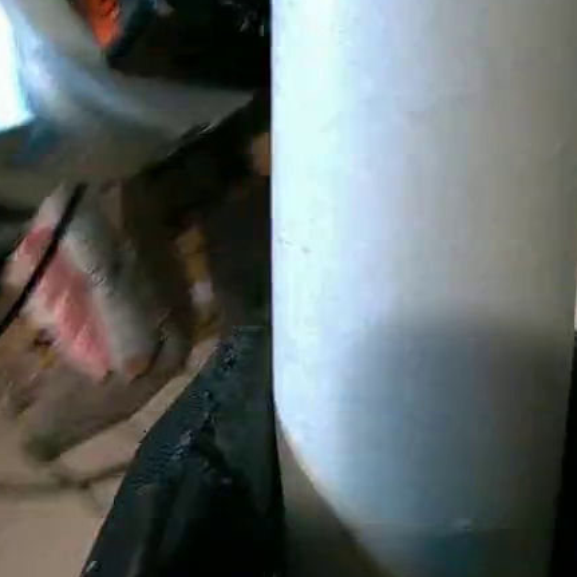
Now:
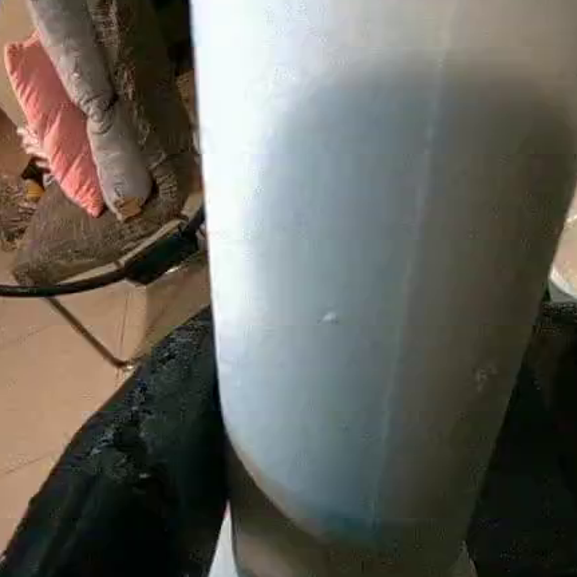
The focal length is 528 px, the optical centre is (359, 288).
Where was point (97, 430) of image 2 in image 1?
on the gripper
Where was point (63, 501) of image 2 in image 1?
on the gripper
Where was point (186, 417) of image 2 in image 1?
on the gripper
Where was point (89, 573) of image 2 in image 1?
on the gripper
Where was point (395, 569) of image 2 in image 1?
out of view
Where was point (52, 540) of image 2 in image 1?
on the gripper
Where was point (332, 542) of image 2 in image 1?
out of view
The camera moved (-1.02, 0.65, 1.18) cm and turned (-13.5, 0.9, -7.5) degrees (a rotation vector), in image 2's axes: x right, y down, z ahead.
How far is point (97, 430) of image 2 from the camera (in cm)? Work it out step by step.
In image 1: it moves with the camera, so can't triangulate
Depth by eye ≈ 6.5 cm
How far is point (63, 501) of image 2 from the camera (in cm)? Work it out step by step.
In image 1: it moves with the camera, so can't triangulate
Depth by eye ≈ 5.7 cm
